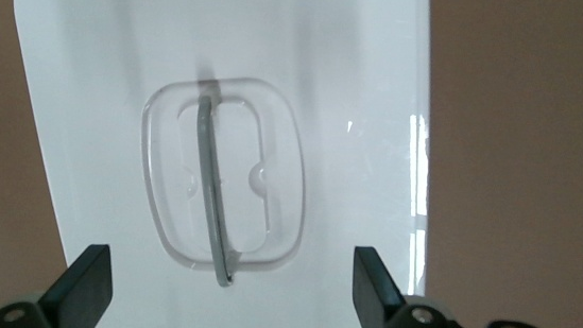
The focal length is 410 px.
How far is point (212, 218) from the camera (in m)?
0.258
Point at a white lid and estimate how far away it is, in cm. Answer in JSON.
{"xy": [340, 13], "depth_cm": 21.5}
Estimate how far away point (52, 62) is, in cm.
24.2
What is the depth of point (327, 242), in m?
0.253
